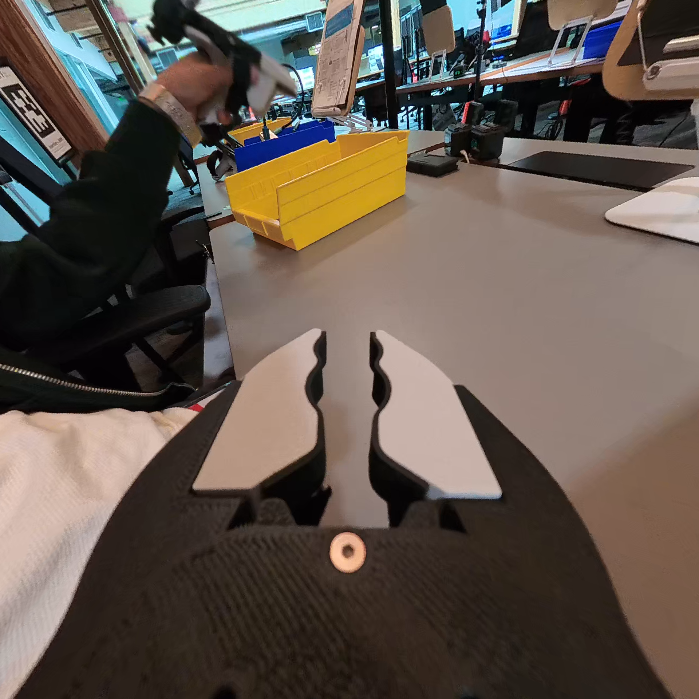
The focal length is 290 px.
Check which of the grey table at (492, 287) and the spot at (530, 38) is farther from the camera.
spot at (530, 38)
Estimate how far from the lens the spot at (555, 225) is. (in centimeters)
38.6
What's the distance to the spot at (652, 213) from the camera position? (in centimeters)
35.3
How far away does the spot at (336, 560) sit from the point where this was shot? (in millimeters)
50
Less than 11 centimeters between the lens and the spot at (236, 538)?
Yes.
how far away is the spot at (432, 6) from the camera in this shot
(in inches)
79.3
